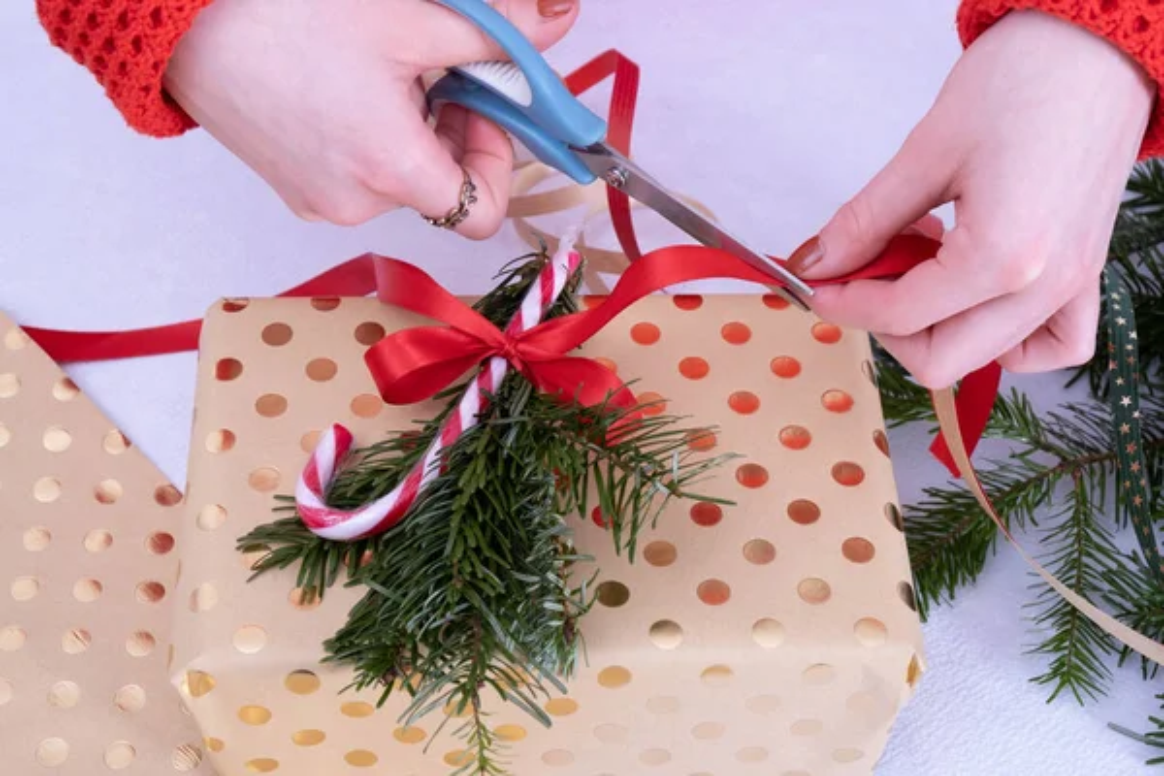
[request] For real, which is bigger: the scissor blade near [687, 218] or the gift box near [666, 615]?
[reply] gift box
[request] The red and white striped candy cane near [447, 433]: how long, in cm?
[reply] 12.5
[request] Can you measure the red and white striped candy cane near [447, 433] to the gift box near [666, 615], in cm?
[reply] 9.5
